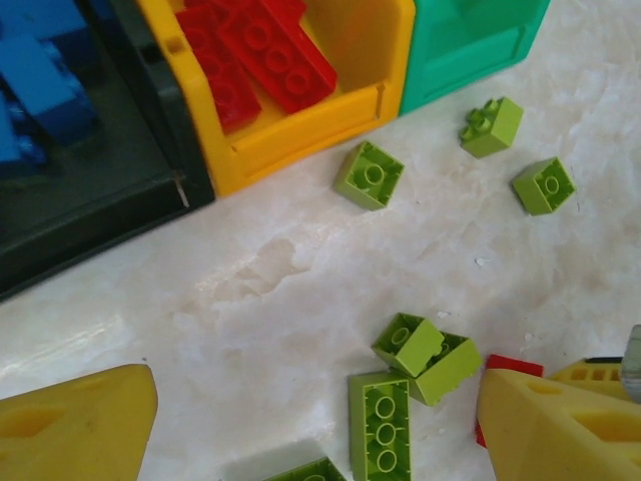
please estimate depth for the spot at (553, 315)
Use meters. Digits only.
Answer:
0.315
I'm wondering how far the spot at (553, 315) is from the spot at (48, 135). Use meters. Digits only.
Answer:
0.368
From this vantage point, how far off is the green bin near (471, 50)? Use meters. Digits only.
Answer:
0.246
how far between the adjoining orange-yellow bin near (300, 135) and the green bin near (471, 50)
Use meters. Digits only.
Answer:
0.129
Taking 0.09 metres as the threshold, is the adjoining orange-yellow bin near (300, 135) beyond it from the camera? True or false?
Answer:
true
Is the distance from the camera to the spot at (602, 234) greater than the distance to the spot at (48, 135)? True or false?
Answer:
true
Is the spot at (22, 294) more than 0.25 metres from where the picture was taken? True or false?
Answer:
false
